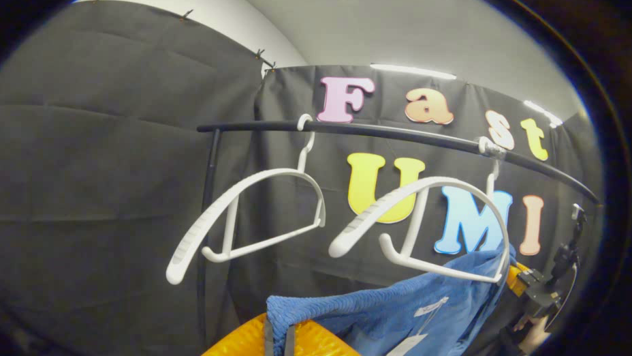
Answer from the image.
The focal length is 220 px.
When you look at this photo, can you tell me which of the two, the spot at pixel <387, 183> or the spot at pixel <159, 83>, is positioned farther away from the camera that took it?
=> The spot at pixel <387, 183>, I'd say.
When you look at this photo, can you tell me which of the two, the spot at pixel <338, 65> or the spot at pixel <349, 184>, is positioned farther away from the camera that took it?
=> The spot at pixel <338, 65>, I'd say.
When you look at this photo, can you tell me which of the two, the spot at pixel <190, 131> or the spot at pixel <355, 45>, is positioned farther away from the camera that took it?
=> The spot at pixel <355, 45>, I'd say.
